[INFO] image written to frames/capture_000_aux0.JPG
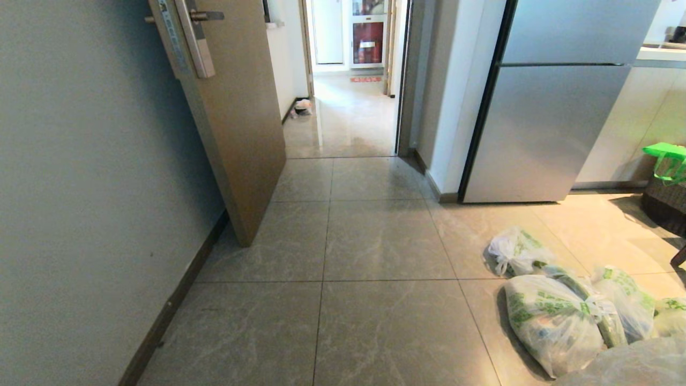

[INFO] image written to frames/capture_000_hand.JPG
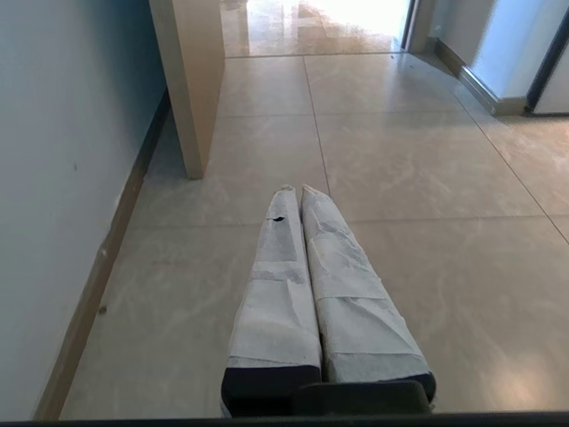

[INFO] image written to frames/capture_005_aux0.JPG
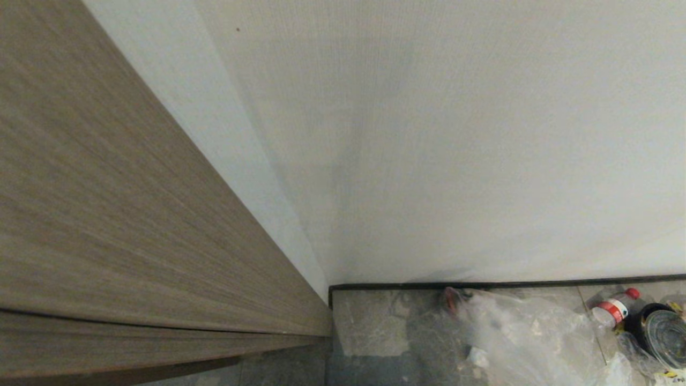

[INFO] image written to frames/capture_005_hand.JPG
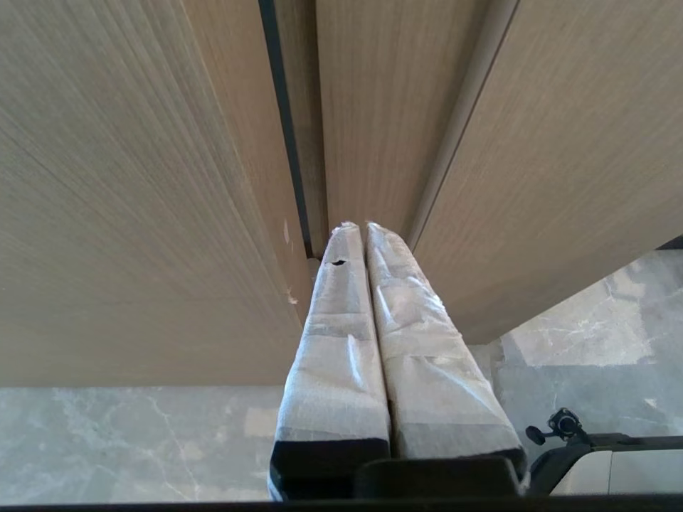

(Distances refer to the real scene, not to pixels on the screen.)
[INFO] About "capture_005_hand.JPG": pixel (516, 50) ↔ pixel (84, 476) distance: 0.74 metres
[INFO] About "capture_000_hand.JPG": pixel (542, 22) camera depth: 1.29 metres
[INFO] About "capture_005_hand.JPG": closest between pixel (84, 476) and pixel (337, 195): pixel (337, 195)
